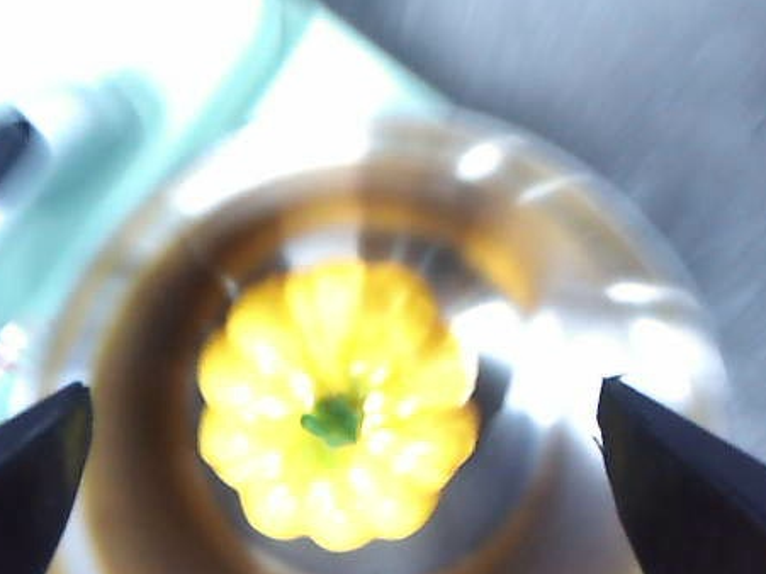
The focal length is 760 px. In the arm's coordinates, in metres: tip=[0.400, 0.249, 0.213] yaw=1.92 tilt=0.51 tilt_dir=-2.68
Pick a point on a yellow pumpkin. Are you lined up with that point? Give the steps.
Yellow pumpkin: at (337, 425)
Where the gripper would land: (362, 373)
Gap right in the picture: about -0.006 m
Gap up in the picture: about -0.014 m
Picture right, in the arm's axes = (cos(yaw), sin(yaw)) = (cos(1.92), sin(1.92)) = (-0.342, 0.940)
Picture up, in the arm's axes = (-sin(yaw), cos(yaw)) = (-0.940, -0.342)
Move = gap right * picture right + gap up * picture up = -0.006 * (-0.342, 0.940) + (-0.014) * (-0.940, -0.342) = (0.015, -0.001) m
Target = tip + move = (0.400, 0.249) + (0.015, -0.001) = (0.415, 0.248) m
Length of the move = sqrt(0.015^2 + (-0.001)^2) = 0.015 m
Lined up (within 0.02 m)? 0.015 < 0.02, so yes
